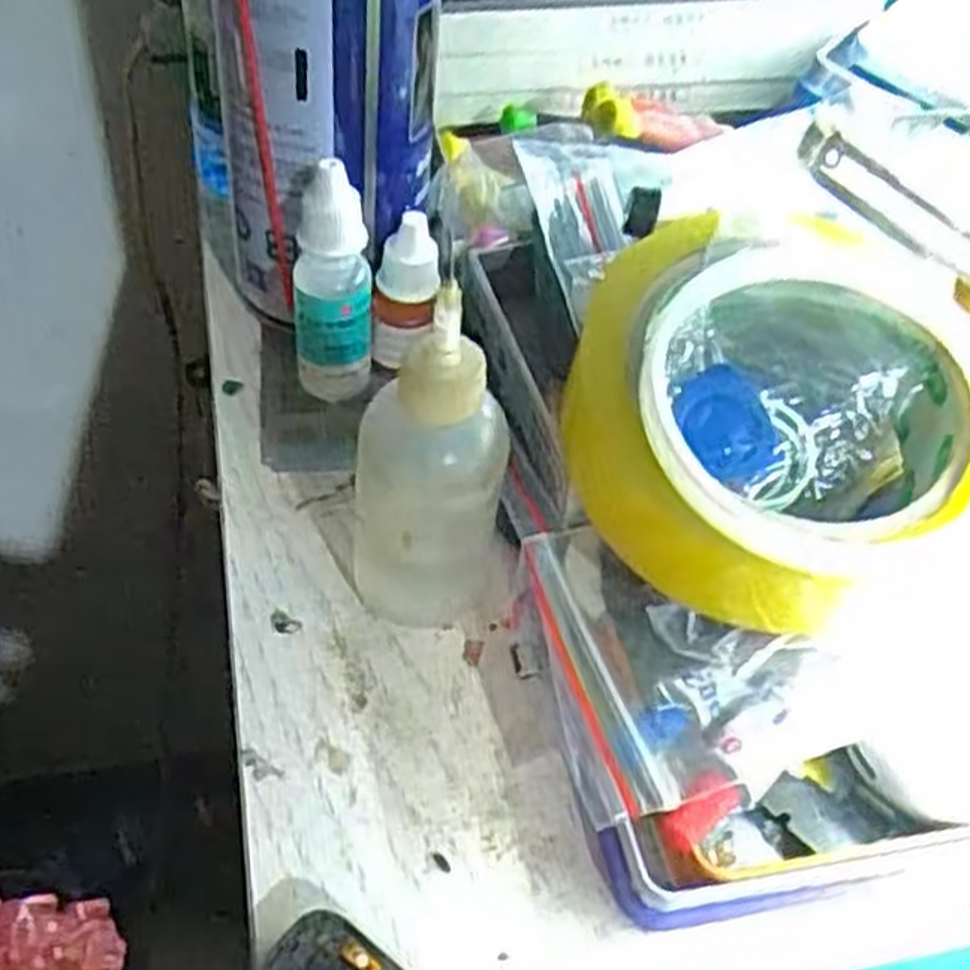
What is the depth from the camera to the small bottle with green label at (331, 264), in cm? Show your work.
Edge pixels: (333, 157), (331, 402)
True size parallel to the image plane ~ 7.2 cm
Size in the image = sqrt((333 - 331)**2 + (402 - 157)**2) = 245 px
Focal length ~ 1080 px
Depth = focal length * true size / size in the image = 1080 * 7.2 / 245 = 31.7 cm
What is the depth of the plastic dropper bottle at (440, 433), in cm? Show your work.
Edge pixels: (455, 283), (401, 626)
True size parallel to the image plane ~ 8.3 cm
Size in the image = sqrt((455 - 401)**2 + (626 - 283)**2) = 347 px
Depth = focal length * true size / size in the image = 1080 * 8.3 / 347 = 25.8 cm
